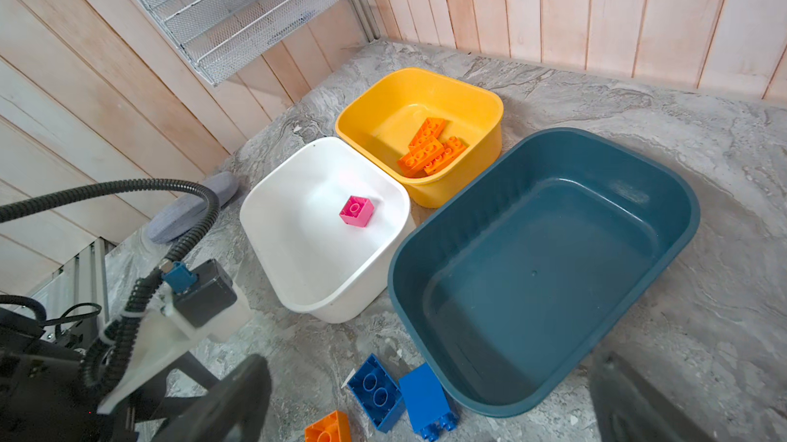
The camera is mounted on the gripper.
[request] camera-relative depth of the blue brick at (374, 388) versus the yellow tub at (380, 122): closer or farther?
1: farther
2: closer
[reply] 2: closer
[request] To place the white tub at (325, 260) at the dark teal tub at (517, 276), which direction across the image would it travel, left or right?
1: right
2: left
[reply] 1: right
[request] Is the blue brick at (374, 388) farther from the camera than the white tub at (325, 260)? Pick farther if so, closer if not.
1: farther
2: closer
[reply] 2: closer
[request] Looking through the camera, how would the yellow tub at (380, 122) have to move, left/right, up/down and forward/back, to end up at the dark teal tub at (517, 276)?
1: left: 16.5 centimeters / down: 18.4 centimeters / back: 23.5 centimeters
2: right: 16.5 centimeters / up: 18.4 centimeters / back: 23.5 centimeters
3: right: 16.5 centimeters / down: 18.4 centimeters / back: 23.5 centimeters
4: left: 16.5 centimeters / up: 18.4 centimeters / back: 23.5 centimeters
[reply] 3: right: 16.5 centimeters / down: 18.4 centimeters / back: 23.5 centimeters
[request] To reach the white tub at (325, 260), which vertical direction in the picture must the yellow tub at (380, 122) travel?
1: down
2: up
[reply] 1: down
[request] For moving the dark teal tub at (517, 276) to the blue brick at (374, 388), state the direction in the image: up or down.
1: down
2: up
[reply] 1: down
[request] I'm trying to figure out the layout here. Is the blue brick at (374, 388) on the left or the right of the dark teal tub at (517, 276) in the photo?
1: left
2: right
[reply] 1: left
